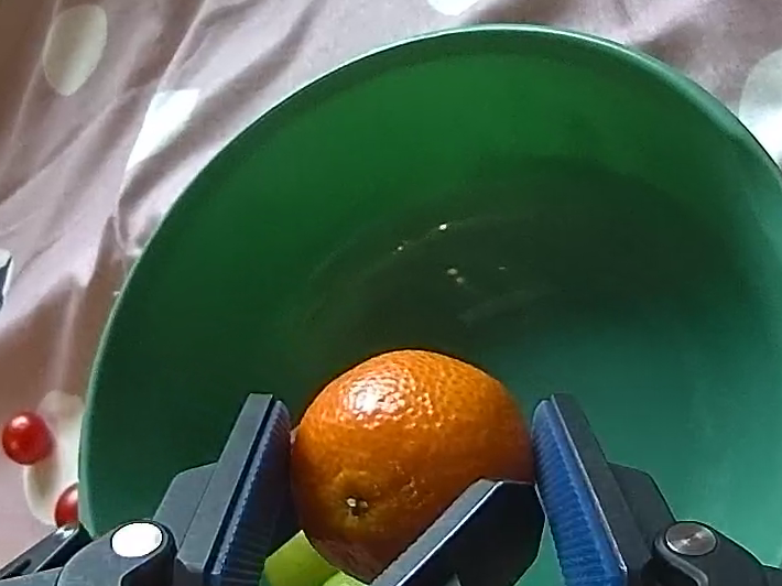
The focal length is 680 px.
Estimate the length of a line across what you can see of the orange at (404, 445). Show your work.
Real size ~ 4.2 cm
Edge pixels: (298, 512), (502, 385)
Size in pixels = sqrt((502 - 298)**2 + (512 - 385)**2) = 240 px
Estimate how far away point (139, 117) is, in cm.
40.7
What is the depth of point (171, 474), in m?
0.207
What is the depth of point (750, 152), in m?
0.136
